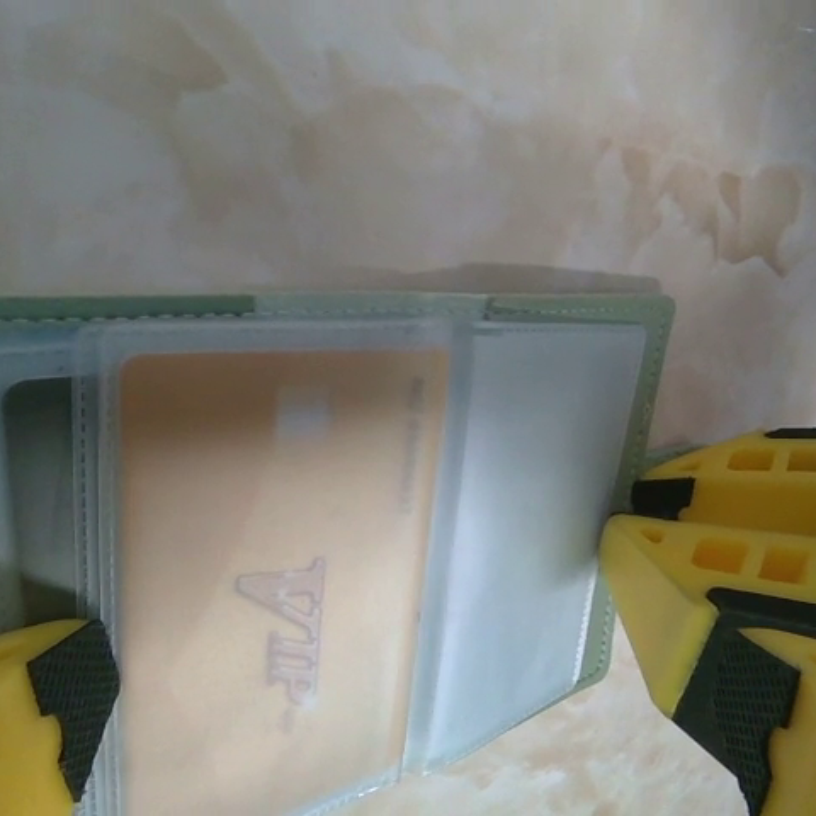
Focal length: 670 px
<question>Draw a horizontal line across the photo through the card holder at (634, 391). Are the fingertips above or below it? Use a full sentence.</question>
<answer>In the photo, the fingertips are below the card holder at (634, 391).</answer>
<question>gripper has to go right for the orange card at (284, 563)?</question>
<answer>nope</answer>
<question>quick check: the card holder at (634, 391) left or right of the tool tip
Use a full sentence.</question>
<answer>To grasp the card holder at (634, 391), the jaws have to slide right.</answer>
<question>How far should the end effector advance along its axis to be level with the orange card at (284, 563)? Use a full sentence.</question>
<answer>Counting only the direction the gripper points, the orange card at (284, 563) is ahead of the jaw tips by 2.1 cm.</answer>
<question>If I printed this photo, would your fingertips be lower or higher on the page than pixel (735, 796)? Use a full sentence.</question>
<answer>In the photo, the fingertips appear higher than pixel (735, 796).</answer>
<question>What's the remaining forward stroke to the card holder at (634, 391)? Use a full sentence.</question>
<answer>The approach depth from the fingertips to the card holder at (634, 391) is about 7.7 cm.</answer>
